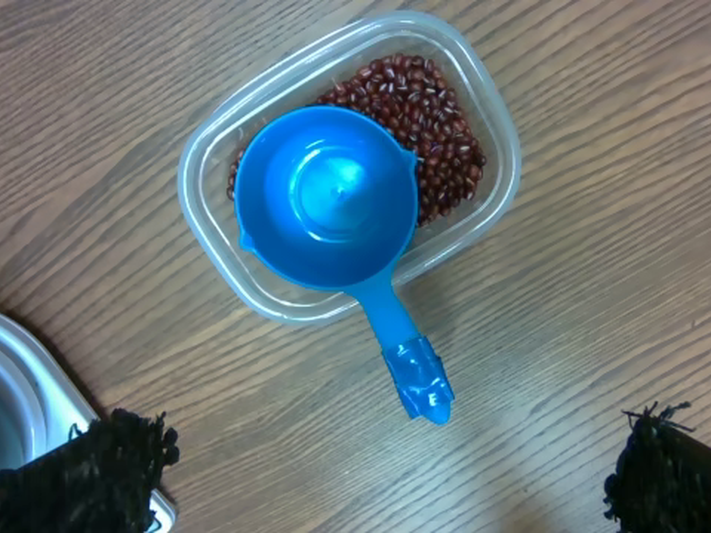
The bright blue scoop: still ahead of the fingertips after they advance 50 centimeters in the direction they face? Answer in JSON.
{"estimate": false}
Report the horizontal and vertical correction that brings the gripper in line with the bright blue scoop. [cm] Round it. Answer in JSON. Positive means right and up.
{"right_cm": -4, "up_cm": 0}
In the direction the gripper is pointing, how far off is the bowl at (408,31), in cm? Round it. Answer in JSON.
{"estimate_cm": 17}
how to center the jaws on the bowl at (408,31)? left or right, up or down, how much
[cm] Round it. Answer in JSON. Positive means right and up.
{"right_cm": 0, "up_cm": 8}
